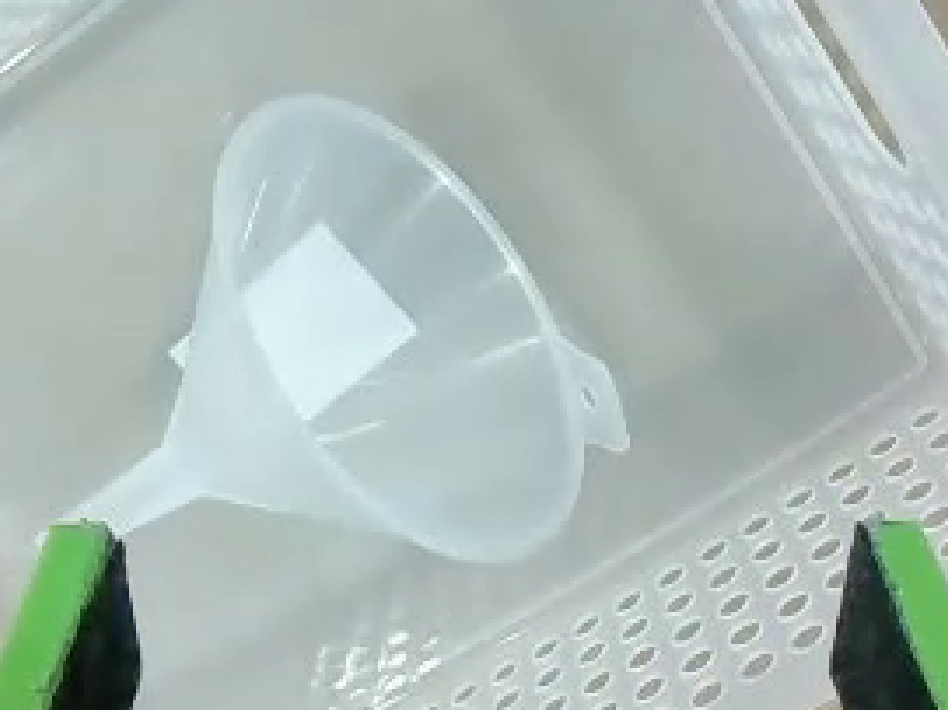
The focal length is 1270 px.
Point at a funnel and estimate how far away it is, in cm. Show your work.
Location: (383, 372)
Edge pixels: (198, 303), (583, 452)
Span in pixels = √((583 − 198)² + (452 − 303)²) = 413 px
Real span ≈ 9.9 cm
Depth = focal length × real span / span in pixels = 1270 × 9.9 / 413 = 30.4 cm
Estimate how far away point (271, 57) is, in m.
0.29
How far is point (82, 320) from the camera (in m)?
0.30
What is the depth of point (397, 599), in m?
0.31
